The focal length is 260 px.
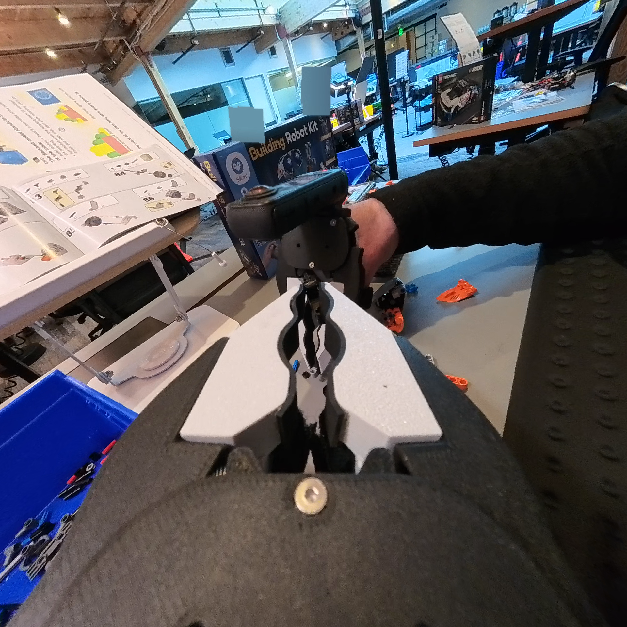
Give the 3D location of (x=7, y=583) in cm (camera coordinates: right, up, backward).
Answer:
(-25.6, -22.6, -22.0)

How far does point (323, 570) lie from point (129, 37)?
7.780 m

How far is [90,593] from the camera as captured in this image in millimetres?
39

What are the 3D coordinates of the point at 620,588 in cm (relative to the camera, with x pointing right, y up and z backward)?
(14.1, -12.6, -12.1)

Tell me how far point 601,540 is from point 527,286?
0.249 m

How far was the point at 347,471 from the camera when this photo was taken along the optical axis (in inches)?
8.13

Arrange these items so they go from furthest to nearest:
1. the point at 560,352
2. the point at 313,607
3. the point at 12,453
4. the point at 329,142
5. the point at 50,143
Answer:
1. the point at 329,142
2. the point at 50,143
3. the point at 12,453
4. the point at 560,352
5. the point at 313,607

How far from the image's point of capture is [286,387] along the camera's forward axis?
7.5cm

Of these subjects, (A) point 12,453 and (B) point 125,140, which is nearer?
(A) point 12,453

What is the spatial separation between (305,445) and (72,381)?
8.86 inches

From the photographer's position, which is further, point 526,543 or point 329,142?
point 329,142

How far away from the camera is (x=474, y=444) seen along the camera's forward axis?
6.1 cm

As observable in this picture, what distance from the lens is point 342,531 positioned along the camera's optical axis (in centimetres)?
4.5

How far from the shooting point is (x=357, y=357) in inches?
3.39

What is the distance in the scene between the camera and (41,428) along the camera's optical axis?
0.262 meters

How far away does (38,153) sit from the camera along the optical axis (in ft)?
1.083

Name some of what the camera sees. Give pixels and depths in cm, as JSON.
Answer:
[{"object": "open instruction booklet", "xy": [85, 176], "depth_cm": 33.0}]

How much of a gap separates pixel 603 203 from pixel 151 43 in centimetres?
730.9
